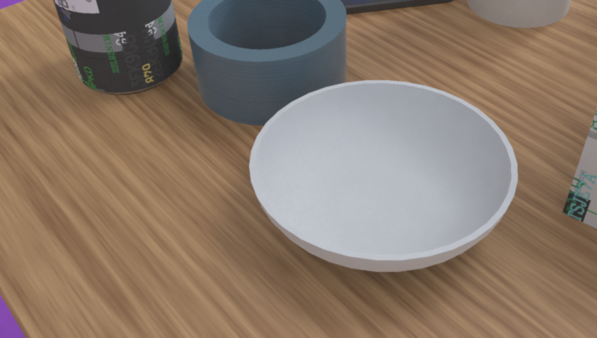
I'm trying to tell which is farther from the camera, the spot at 395,205 or the spot at 241,1.
Answer: spot at 241,1
I'm trying to tell which is farther from the camera, the spot at 329,160 or the spot at 439,85.
Answer: spot at 439,85
I'm trying to tell which is farther from the camera, the bowl at 383,174 or the spot at 539,21.
Answer: spot at 539,21
Is the gap between the camera and the spot at 198,173 smaller than 79cm?
Answer: yes
